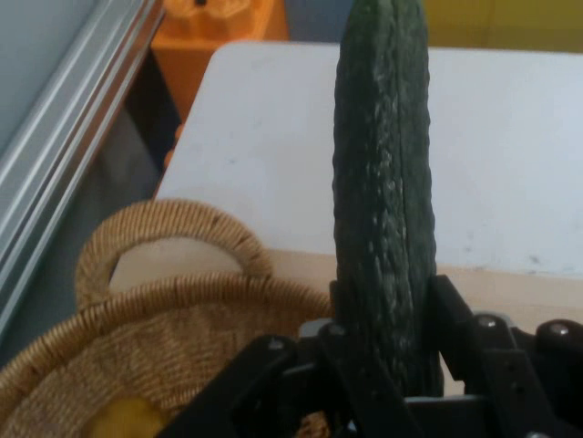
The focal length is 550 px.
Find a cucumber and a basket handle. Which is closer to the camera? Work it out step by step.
Cucumber: pixel (383, 192), depth ≈ 15.7 cm
Basket handle: pixel (168, 233), depth ≈ 28.9 cm
Compare the depths: 15.7 < 28.9
Closer: cucumber
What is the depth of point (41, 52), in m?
0.636
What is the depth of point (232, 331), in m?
0.332
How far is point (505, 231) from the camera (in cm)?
41.5
